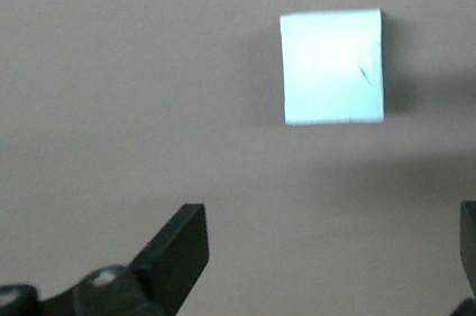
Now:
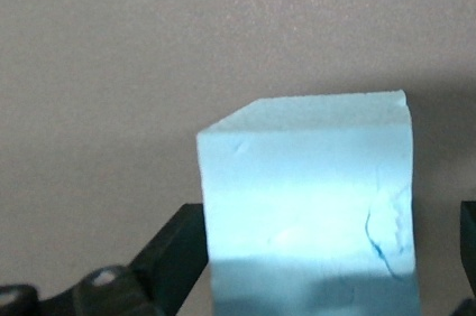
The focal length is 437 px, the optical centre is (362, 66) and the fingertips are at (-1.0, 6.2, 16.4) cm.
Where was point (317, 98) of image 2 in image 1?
[332, 11]
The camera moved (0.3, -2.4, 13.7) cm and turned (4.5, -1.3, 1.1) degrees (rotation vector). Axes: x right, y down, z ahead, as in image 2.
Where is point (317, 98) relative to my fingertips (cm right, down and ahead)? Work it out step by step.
Same point in image 1: (332, 11)
Lens distortion: small
Without the rotation = (332, 11) rotated by (-4.5, 1.3, -1.1) degrees = (341, 46)
Disparity in y = 46 − 98 = -52 px
Pixels from centre = 46 − 66 = -20 px
Depth = (focal length × move down − pixels from centre × move ahead) ÷ disparity = (437 × (-2.4) − (-20) × 13.7) ÷ (-52) = (-1048.8 − (-274)) ÷ (-52) = -774.8 ÷ (-52) = 14.9 cm
Right of the camera = (x − centre x) × depth ÷ focal length = (317 − 362) × 14.9 ÷ 437 = -1.5 cm
Down from the camera = (y − centre y) × depth ÷ focal length = (98 − 66) × 14.9 ÷ 437 = 1.1 cm
Offset = (right, down, depth) − fingertips = (-1.5, 1.1, 14.9) − (-1.0, 6.2, 16.4) = (-0.5, -5.1, -1.5) cm
Would the fingertips close on that exact spot? no
